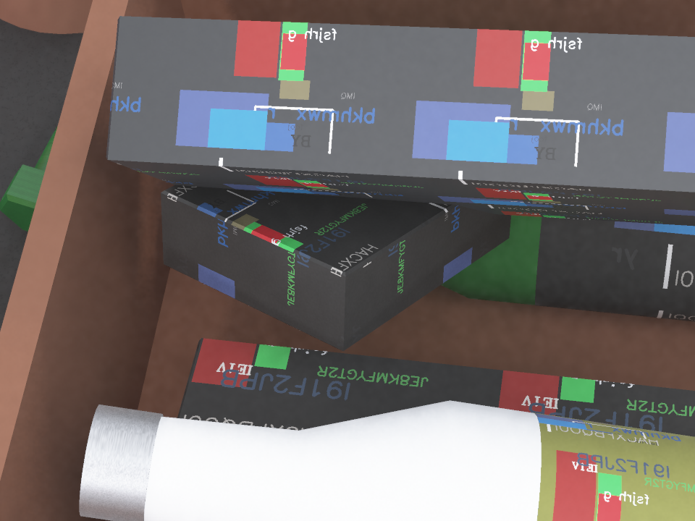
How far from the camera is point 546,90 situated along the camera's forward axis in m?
0.419

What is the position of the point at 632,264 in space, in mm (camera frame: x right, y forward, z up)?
(93, 538, -1)

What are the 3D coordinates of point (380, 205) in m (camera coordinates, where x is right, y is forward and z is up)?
(0.010, 0.492, 0.016)

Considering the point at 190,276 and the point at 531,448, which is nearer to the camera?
the point at 531,448

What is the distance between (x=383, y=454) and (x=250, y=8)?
214mm

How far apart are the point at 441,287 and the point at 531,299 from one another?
44mm

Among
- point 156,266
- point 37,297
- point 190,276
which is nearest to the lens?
point 37,297

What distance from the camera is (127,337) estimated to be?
557 millimetres

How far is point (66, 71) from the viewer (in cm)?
65.6

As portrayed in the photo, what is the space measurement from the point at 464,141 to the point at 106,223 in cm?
14.4

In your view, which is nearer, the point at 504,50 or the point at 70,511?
the point at 504,50

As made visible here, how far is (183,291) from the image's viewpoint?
60.0 cm

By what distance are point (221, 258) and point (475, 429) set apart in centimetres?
10.6

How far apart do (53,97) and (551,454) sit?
30.6 centimetres

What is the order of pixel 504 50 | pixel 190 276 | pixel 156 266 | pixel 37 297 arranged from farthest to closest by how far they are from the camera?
1. pixel 156 266
2. pixel 190 276
3. pixel 37 297
4. pixel 504 50

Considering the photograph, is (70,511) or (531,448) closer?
(531,448)

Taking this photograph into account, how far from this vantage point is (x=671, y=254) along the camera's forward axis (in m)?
0.534

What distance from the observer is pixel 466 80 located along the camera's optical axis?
424 mm

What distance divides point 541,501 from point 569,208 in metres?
0.101

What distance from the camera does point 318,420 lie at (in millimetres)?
503

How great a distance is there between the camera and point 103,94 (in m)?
0.502

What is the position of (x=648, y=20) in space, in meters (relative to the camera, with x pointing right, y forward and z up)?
(0.101, 0.552, 0.081)

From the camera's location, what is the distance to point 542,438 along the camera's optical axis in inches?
16.79
